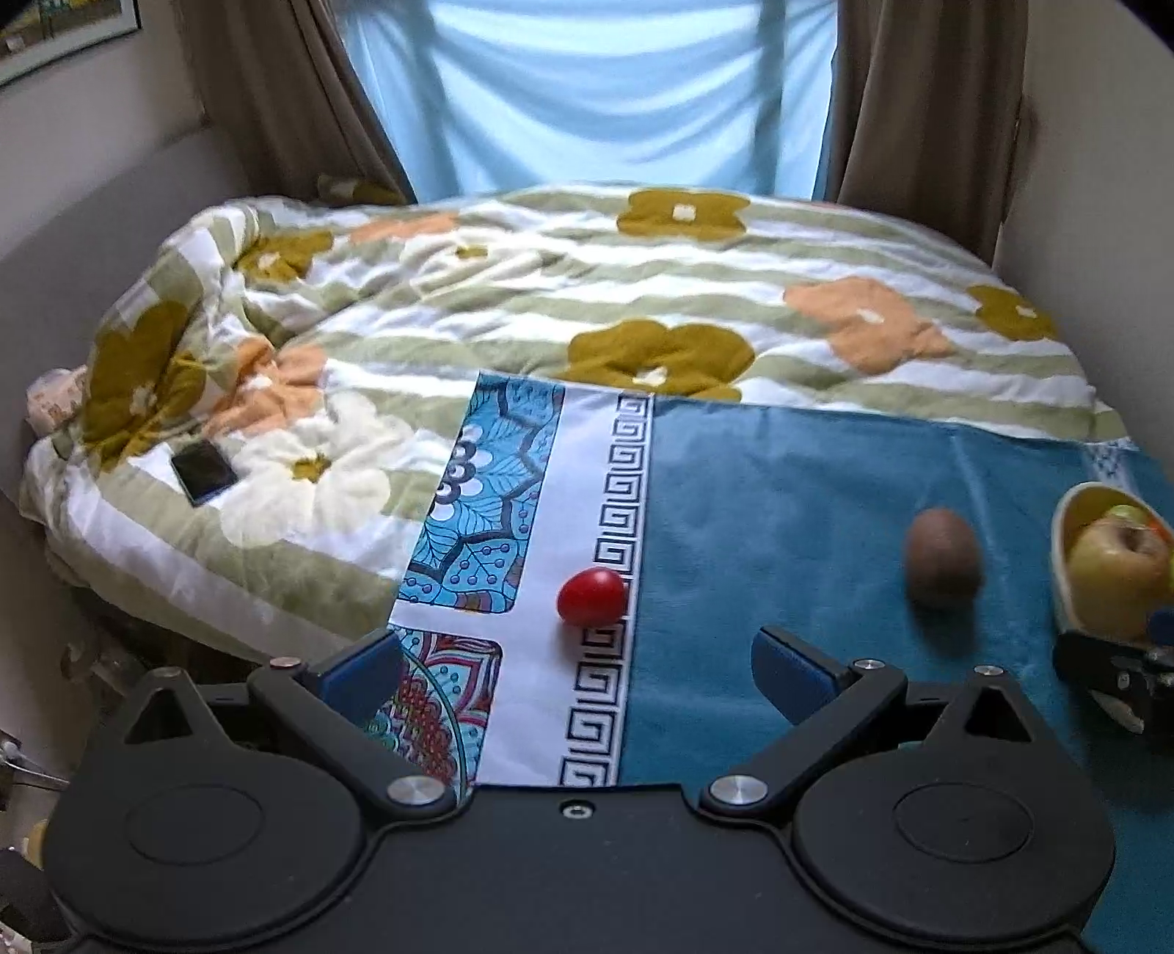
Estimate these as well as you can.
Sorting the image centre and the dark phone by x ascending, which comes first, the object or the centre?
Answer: the object
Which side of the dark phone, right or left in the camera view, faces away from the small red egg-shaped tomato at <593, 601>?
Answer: left
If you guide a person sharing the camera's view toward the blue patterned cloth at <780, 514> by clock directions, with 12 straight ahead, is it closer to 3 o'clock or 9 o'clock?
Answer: 3 o'clock
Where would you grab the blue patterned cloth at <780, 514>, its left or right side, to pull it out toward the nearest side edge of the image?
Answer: right
